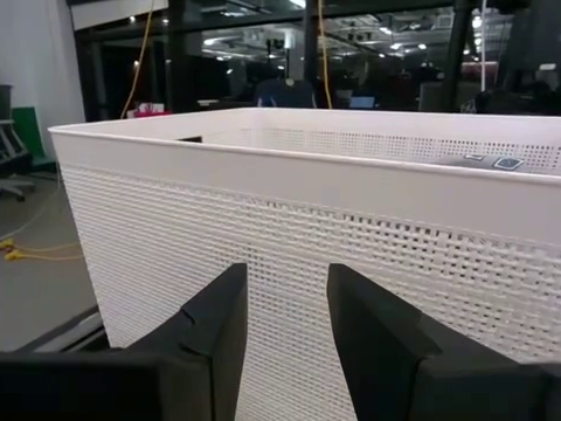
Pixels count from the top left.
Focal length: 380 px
**Which has the lower depth value, point (194, 311) or point (8, 73)?**
Point (194, 311).

**How far from point (168, 338) is point (8, 73)? Round it.**
4.3 meters.

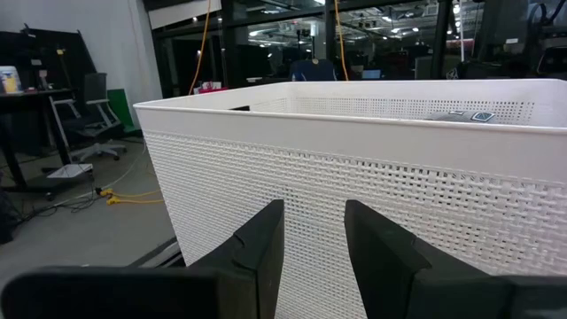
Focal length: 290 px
**Which has the lower depth value, point (546, 65) or point (153, 54)?**
Point (546, 65).

**How far from point (248, 34) is point (546, 65)? Round it.**
3.1 meters.

